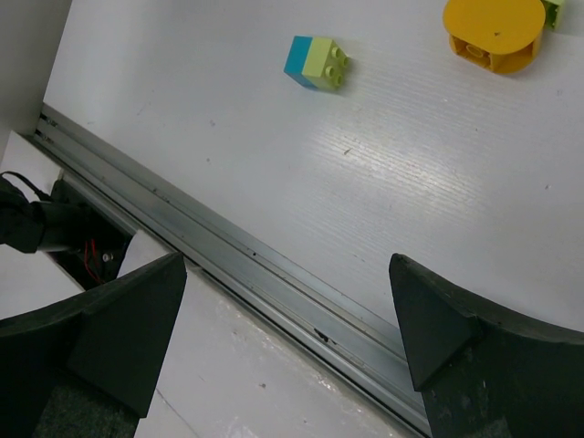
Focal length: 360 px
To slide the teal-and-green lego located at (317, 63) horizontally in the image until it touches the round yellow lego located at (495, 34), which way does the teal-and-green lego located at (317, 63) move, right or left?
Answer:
Right
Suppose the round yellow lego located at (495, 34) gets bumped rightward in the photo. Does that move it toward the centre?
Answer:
No
